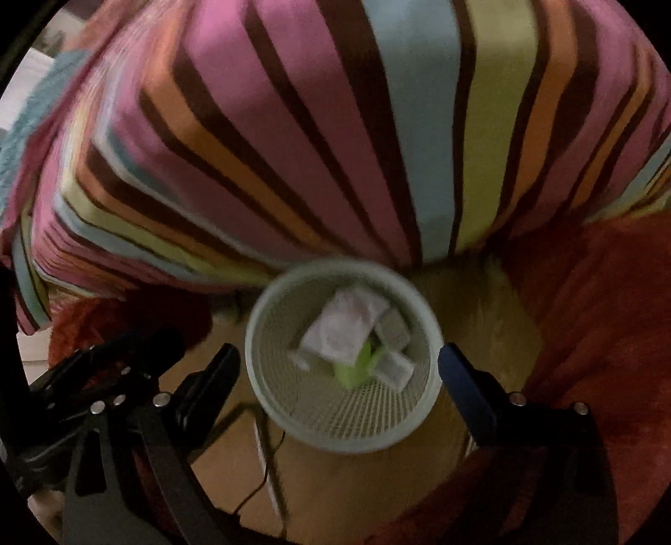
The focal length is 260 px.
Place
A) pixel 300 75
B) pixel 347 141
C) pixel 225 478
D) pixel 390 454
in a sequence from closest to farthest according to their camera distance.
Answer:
1. pixel 300 75
2. pixel 347 141
3. pixel 390 454
4. pixel 225 478

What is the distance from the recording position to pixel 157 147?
3.19 inches

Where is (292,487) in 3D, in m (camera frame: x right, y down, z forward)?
(-0.111, 0.494, 0.434)

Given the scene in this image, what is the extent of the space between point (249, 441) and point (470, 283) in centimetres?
54.4

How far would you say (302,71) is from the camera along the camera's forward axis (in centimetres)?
6.3

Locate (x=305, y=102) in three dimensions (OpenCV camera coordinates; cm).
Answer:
(-1.2, -6.1, 7.6)

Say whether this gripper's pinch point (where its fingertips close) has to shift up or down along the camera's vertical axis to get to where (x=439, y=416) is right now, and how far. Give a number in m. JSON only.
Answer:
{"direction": "down", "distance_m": 0.218}

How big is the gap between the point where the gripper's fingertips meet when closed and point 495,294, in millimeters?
341

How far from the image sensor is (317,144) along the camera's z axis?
0.317 ft

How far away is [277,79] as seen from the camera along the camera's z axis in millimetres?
65

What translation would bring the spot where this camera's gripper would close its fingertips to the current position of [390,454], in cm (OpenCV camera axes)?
(9.4, 30.7, 26.7)

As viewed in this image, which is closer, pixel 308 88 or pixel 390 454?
pixel 308 88

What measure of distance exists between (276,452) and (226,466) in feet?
0.547

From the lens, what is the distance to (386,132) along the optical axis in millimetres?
92

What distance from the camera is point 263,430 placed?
1.499 feet

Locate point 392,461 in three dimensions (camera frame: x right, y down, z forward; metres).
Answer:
(0.100, 0.362, 0.394)

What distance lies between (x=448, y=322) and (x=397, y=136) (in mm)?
344

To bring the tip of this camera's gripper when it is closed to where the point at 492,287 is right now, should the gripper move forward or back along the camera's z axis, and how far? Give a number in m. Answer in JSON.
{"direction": "forward", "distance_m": 0.235}

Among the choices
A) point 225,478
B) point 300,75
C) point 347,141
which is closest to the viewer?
point 300,75

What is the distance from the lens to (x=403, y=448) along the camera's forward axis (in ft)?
1.285

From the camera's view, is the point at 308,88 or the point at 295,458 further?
the point at 295,458

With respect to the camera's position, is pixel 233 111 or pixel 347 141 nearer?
pixel 233 111

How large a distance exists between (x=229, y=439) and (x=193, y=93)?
24.35 inches

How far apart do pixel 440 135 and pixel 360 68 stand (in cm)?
4.8

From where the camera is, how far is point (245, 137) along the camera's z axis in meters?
0.088

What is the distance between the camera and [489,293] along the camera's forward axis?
36.6cm
